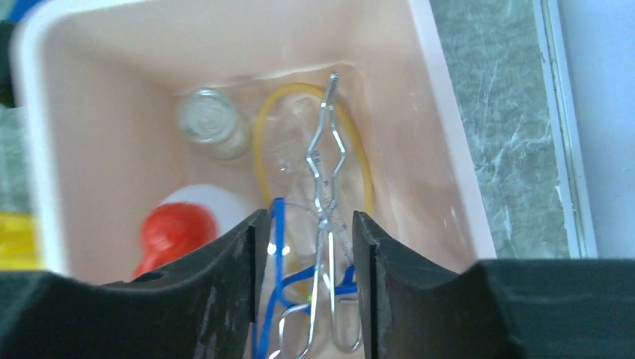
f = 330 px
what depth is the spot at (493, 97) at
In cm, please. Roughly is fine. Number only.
32
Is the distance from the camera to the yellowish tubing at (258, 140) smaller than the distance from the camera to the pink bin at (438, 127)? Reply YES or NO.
NO
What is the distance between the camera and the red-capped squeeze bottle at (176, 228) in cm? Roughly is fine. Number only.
15
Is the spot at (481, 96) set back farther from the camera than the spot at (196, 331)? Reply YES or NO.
YES
